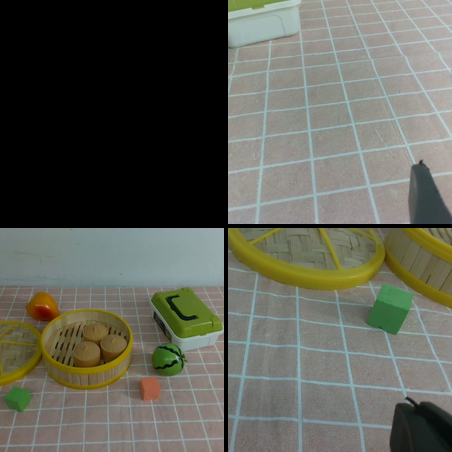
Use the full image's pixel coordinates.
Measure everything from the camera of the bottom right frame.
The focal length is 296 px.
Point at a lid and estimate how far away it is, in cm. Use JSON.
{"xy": [299, 274], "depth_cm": 37.4}
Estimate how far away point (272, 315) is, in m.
0.34
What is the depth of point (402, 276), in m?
0.43
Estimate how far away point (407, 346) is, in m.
0.34
